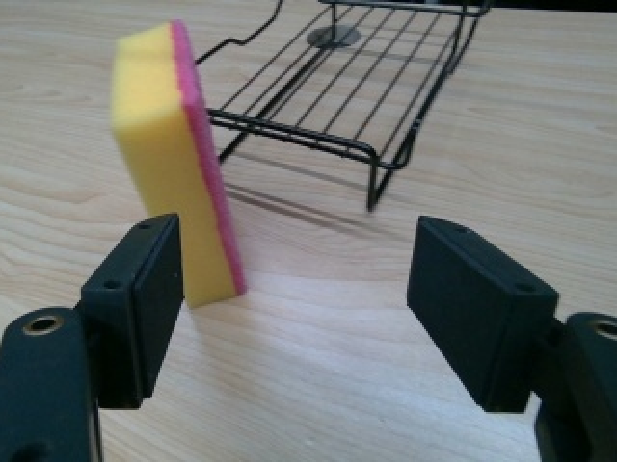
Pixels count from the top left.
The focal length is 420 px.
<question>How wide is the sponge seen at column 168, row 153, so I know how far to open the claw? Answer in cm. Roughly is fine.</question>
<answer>3cm</answer>
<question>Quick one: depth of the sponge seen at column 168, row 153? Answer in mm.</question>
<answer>139mm</answer>
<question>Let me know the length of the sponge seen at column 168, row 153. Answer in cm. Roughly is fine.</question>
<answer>12cm</answer>
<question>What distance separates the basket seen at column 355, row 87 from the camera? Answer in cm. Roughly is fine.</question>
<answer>32cm</answer>
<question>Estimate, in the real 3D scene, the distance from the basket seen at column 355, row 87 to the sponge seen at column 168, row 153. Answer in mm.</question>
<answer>229mm</answer>
